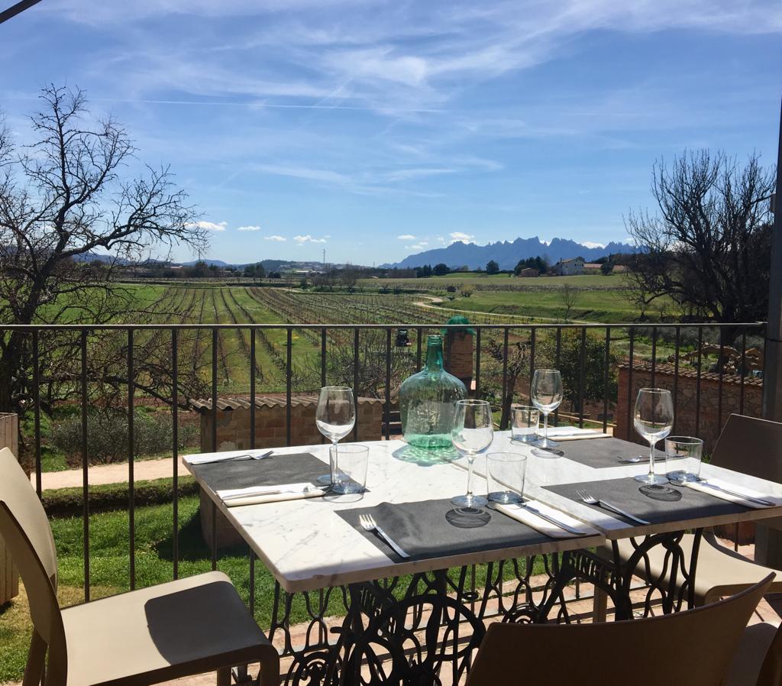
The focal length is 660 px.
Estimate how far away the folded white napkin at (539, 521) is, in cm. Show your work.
Edge pixels: (494, 506), (597, 532)
True size ~ 22.3 cm
Size in the image = sqrt((597 - 494)**2 + (532 - 506)**2) = 106 px
Distance from the camera = focal length * true size / size in the image = 660 * 22.3 / 106 = 138.8 cm
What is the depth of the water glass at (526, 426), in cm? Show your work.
Edge pixels: (524, 405), (524, 443)
True size ~ 11.8 cm
Size in the image = 443 - 405 = 38 px
Distance from the camera = focal length * true size / size in the image = 660 * 11.8 / 38 = 204.9 cm
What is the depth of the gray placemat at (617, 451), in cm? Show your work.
Edge pixels: (564, 457), (660, 451)
True size ~ 29.4 cm
Size in the image = sqrt((660 - 564)**2 + (457 - 451)**2) = 96 px
Distance from the camera = focal length * true size / size in the image = 660 * 29.4 / 96 = 202.1 cm
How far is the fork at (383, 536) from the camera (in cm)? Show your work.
Edge pixels: (360, 514), (402, 558)
True size ~ 12.2 cm
Size in the image = sqrt((402 - 360)**2 + (558 - 514)**2) = 61 px
Distance from the camera = focal length * true size / size in the image = 660 * 12.2 / 61 = 132.0 cm
